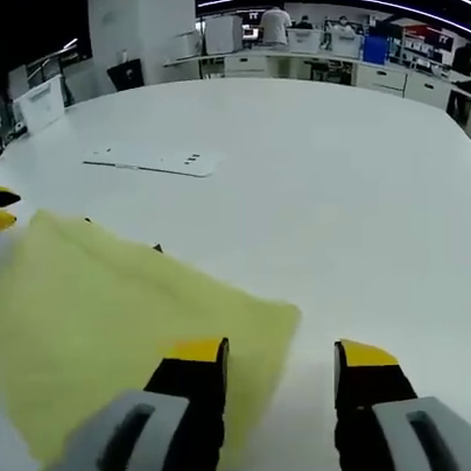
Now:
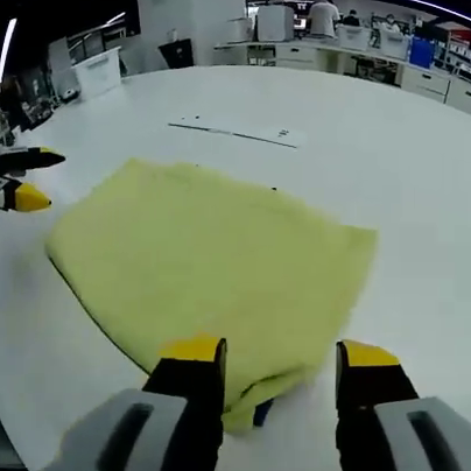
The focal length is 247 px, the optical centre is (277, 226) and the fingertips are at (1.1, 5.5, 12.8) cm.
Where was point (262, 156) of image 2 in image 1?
[167, 191]
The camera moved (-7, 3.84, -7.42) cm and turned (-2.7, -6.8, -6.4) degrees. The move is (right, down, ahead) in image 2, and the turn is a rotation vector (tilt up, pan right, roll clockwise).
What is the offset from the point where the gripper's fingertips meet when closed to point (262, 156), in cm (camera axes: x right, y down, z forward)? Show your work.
In image 1: (167, 191)
Lens distortion: too large to triangulate
Depth by eye ≈ 34.2 cm
Right of the camera ≈ -2.1 cm
Down from the camera ≈ -9.9 cm
From the fingertips = (right, down, depth) - fingertips = (-2.1, -9.9, 34.2) - (1.1, 5.5, 12.8) = (-3.2, -15.4, 21.4) cm
Would closing now pinch that exact spot? no
